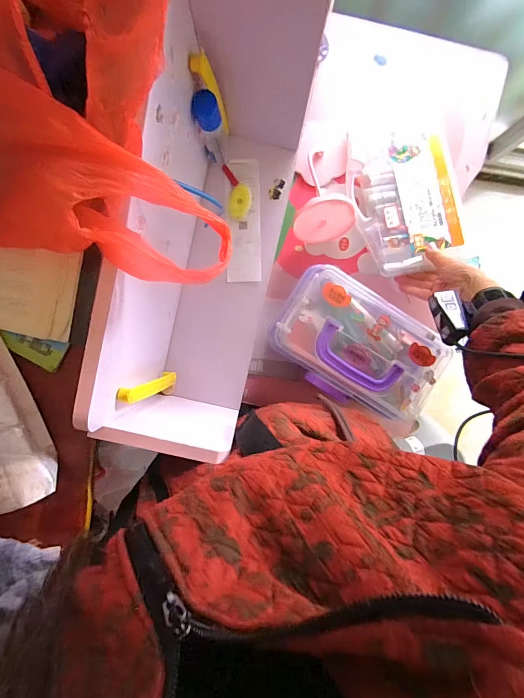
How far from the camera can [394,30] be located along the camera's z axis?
620 millimetres

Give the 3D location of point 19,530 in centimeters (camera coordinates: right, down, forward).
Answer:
(-24.2, 18.1, 33.9)

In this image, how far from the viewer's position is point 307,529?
6.74 inches

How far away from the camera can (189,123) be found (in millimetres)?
358

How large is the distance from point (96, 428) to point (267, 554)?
0.193 metres

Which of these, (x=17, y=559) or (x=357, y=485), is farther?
(x=17, y=559)

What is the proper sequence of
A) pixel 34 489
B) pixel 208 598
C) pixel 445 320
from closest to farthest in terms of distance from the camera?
pixel 208 598 < pixel 34 489 < pixel 445 320

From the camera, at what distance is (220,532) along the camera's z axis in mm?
178

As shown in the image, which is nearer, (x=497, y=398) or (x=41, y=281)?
(x=41, y=281)

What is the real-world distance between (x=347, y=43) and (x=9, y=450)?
812 millimetres

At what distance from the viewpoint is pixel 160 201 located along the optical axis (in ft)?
0.766

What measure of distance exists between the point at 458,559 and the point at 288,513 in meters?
0.079

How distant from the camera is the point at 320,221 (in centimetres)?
55.7

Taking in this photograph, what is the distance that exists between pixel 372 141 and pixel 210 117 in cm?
33.2

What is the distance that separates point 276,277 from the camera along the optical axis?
60.2 cm

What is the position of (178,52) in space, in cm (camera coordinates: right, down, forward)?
(-7.1, -25.3, 29.0)

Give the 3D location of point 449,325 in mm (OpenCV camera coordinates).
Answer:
(238, -30, 429)

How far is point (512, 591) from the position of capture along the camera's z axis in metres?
0.131

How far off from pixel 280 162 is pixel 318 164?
0.153 metres

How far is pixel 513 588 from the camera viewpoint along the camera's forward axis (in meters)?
0.132

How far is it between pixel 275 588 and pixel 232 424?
0.260m

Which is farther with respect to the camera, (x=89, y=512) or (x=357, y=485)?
(x=89, y=512)

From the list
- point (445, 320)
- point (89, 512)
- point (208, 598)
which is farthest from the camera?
point (445, 320)
